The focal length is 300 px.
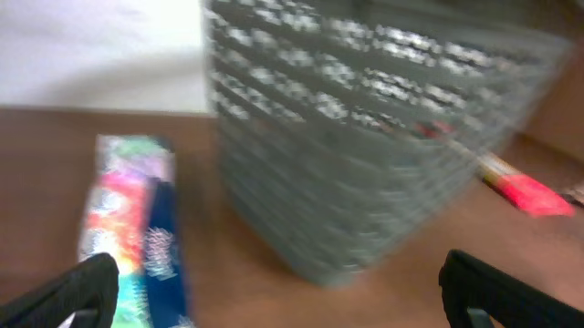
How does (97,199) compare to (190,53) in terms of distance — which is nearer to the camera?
(97,199)

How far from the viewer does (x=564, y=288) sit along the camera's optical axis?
1.183 feet

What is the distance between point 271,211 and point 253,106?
107mm

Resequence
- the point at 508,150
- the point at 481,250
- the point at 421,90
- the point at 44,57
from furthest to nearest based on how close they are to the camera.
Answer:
the point at 508,150 → the point at 44,57 → the point at 481,250 → the point at 421,90

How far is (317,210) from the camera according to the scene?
0.780 feet

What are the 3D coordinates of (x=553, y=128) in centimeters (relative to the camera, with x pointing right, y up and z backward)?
(77.2, 10.6, -86.6)

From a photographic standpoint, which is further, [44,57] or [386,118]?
[44,57]

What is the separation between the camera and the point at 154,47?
20.00 inches

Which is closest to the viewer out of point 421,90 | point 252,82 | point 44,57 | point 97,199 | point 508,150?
point 421,90

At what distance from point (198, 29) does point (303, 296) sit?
0.464 meters

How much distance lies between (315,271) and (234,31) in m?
0.225

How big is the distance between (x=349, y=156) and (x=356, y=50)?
0.217 ft

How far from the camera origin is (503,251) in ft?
1.317

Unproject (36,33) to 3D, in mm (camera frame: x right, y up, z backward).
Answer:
(-391, 201, -448)

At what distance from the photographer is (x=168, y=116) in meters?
0.566

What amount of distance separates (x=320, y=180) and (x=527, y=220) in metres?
0.458

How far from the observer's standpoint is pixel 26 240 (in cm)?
28.1

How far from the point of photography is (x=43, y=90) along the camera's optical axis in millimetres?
491

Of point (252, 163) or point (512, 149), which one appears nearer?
point (252, 163)

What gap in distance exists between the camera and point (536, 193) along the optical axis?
1.678ft

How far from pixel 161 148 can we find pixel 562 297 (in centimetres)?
50.6

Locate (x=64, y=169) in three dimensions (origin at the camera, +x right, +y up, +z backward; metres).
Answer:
(-0.295, -0.006, -0.379)

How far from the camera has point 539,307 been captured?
6.1cm
